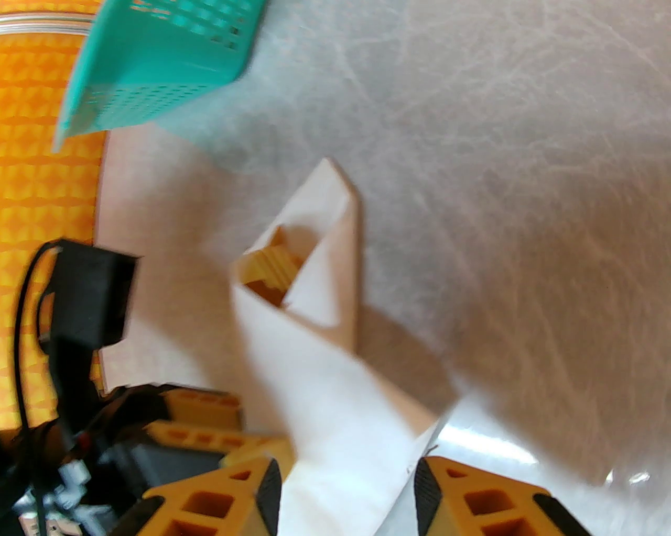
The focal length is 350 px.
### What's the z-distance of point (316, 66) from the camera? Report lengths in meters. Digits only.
0.143

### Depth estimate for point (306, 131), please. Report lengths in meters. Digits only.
0.148

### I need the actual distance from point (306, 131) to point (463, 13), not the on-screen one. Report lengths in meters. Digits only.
0.089

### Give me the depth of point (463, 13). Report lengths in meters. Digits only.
0.094

